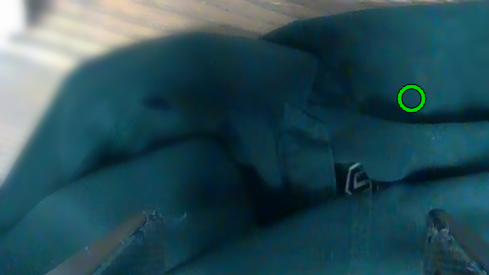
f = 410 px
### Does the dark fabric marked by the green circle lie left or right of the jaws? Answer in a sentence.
To bring the tool in line with the dark fabric marked by the green circle, nudge it right.

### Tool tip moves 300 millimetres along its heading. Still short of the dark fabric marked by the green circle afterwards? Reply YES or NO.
NO

